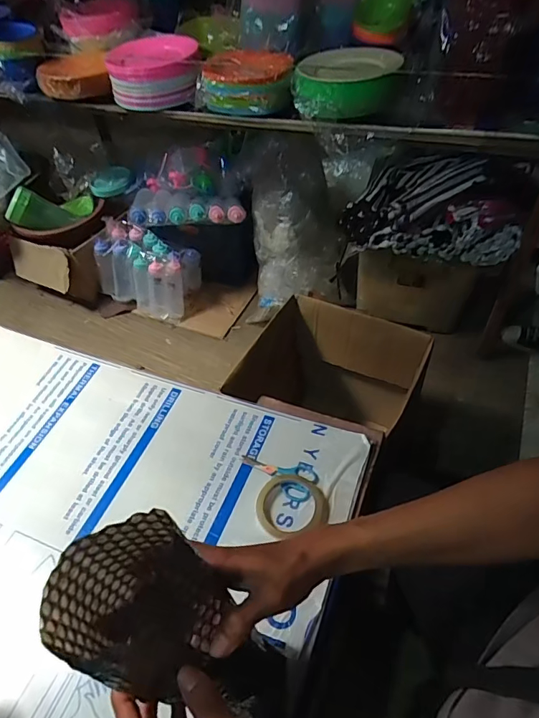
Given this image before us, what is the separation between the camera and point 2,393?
0.850 meters

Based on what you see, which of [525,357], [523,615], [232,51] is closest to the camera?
[523,615]

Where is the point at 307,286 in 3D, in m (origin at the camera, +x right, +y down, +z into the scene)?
(0.124, -0.233, 1.478)

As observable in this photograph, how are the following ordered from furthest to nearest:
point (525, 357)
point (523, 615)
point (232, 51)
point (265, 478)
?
point (525, 357), point (232, 51), point (265, 478), point (523, 615)

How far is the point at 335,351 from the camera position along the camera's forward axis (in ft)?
3.655

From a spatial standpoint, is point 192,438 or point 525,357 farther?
point 525,357

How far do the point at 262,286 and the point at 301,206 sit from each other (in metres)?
0.283

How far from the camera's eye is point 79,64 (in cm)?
122.9

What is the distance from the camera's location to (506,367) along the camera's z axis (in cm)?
142.6

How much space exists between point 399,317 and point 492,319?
277 millimetres

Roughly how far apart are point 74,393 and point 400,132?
2.997ft

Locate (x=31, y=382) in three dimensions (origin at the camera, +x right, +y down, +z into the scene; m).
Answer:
(-0.447, 0.044, 0.858)

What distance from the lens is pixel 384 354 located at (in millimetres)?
1077

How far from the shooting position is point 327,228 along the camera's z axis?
1446 millimetres

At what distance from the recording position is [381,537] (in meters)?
0.407

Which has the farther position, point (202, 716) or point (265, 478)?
point (265, 478)

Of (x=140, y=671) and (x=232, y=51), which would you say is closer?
(x=140, y=671)

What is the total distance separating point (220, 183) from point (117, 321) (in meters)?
0.601

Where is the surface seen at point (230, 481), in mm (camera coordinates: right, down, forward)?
(-61, 190, 710)

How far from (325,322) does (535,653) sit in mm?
770

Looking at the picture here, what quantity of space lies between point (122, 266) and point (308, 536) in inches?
54.63

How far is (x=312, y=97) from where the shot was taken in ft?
3.322

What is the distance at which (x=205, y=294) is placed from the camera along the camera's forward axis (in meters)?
1.666
